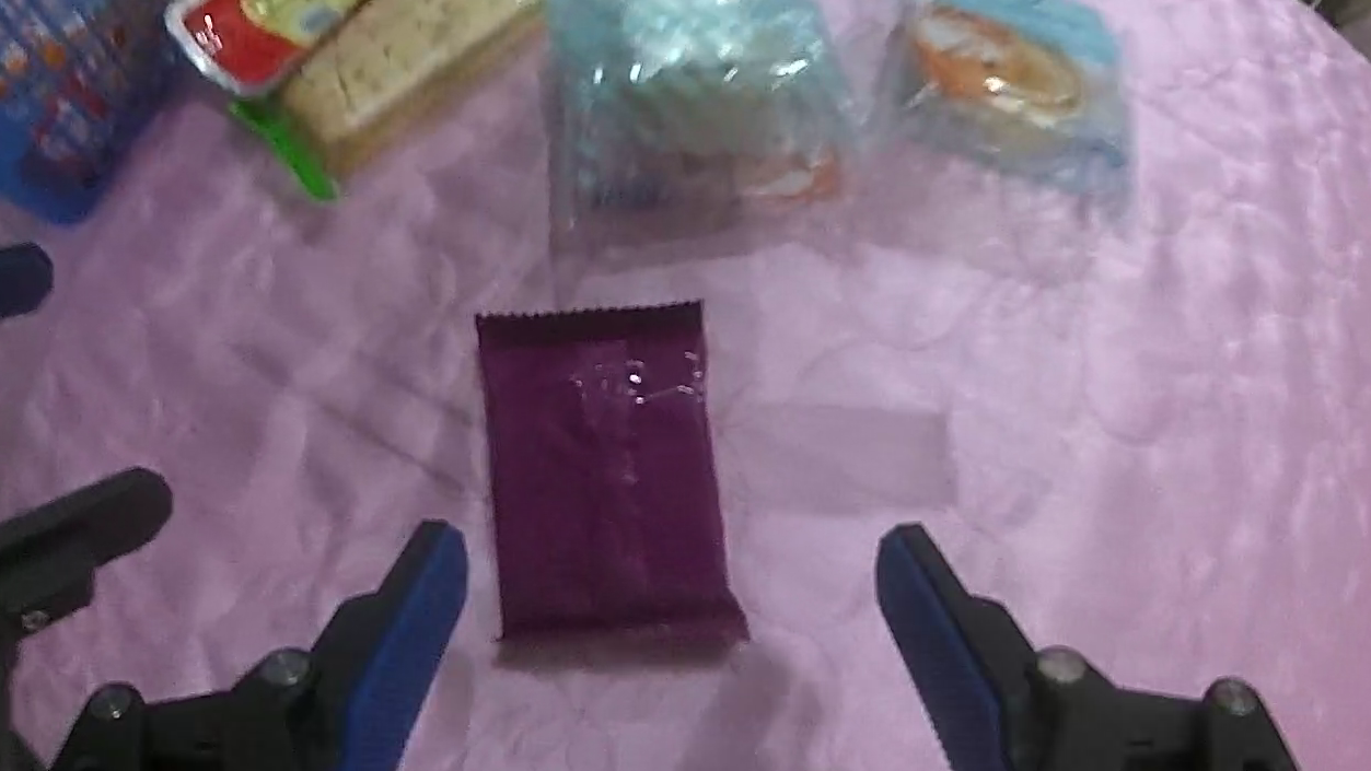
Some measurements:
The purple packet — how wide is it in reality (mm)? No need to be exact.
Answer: 50 mm
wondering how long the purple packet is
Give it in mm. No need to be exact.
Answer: 72 mm
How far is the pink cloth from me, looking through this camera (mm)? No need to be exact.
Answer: 151 mm
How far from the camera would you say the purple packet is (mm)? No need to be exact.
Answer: 148 mm
